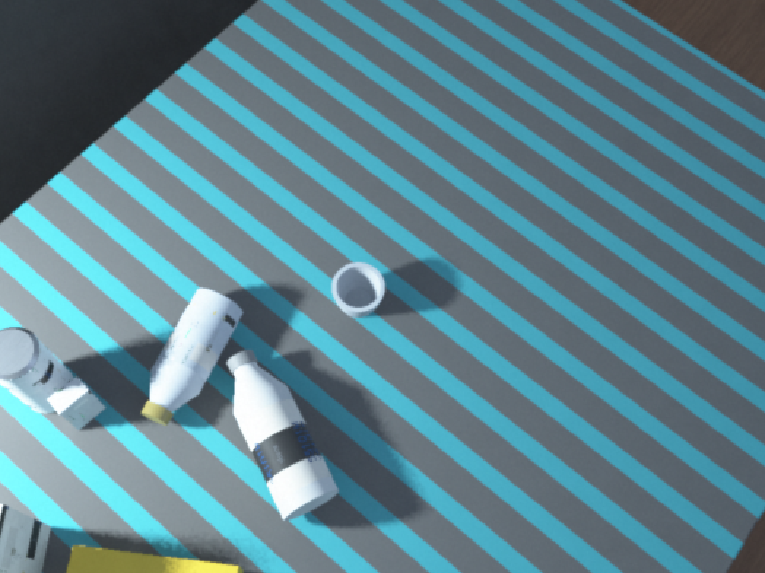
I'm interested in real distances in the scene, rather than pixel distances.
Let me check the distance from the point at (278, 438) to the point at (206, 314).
About 15.6cm

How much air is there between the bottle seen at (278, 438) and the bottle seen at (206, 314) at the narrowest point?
About 1.3cm

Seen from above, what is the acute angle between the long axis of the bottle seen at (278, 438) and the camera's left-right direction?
About 62°

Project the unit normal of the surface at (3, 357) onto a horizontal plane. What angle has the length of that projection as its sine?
About 0°

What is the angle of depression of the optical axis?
About 68°

